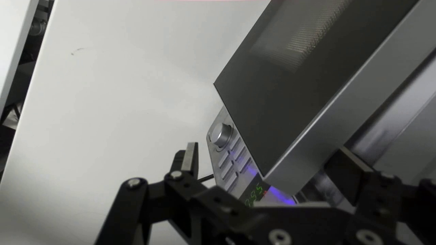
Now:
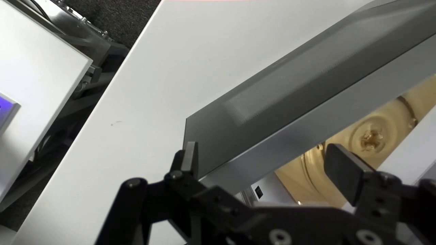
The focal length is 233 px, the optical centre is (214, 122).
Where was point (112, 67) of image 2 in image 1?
hidden
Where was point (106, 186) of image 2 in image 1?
[84, 132]
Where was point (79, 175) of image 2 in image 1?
[50, 122]
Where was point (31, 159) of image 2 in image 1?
hidden
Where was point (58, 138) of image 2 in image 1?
hidden
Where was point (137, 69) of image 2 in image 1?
out of view
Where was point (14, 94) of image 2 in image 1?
out of view
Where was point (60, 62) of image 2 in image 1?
out of view
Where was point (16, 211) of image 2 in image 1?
hidden
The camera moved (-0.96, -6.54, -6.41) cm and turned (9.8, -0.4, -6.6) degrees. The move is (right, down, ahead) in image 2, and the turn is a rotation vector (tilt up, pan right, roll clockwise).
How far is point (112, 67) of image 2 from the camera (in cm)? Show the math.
Match in image 1: hidden, so can't triangulate
Estimated depth ~ 112.4 cm
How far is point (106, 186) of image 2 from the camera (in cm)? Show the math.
Match in image 1: (84, 132)
Lens distortion: small
Corrected for the turn = (84, 132) rotated by (-9.8, 0.4, 6.6) degrees = (81, 157)
Parallax in y = 157 - 186 = -29 px
Pixels from centre = 157 - 122 = 35 px
Depth = (focal length * move down - pixels from centre * move ahead) / parallax = (233 * (-6.54) - 35 * (-6.41)) / (-29) = (-1523.82 - (-224.35)) / (-29) = -1299.47 / (-29) = 44.8 cm
